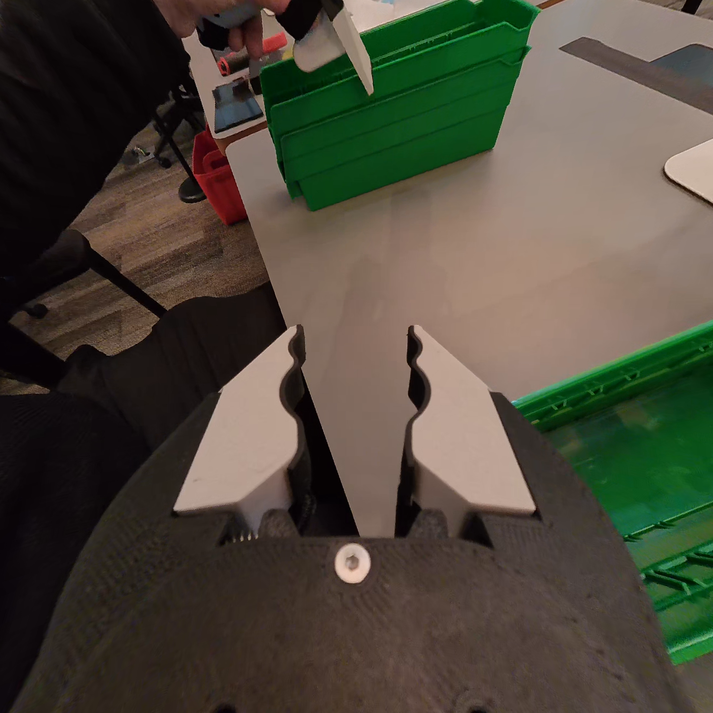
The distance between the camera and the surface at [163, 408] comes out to 31.2cm.
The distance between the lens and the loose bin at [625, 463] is 21.8cm.
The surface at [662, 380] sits 20.9cm from the camera.
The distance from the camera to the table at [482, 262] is 32.6cm.
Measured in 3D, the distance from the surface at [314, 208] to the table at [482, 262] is 23.5cm.
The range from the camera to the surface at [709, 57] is 41.2cm.
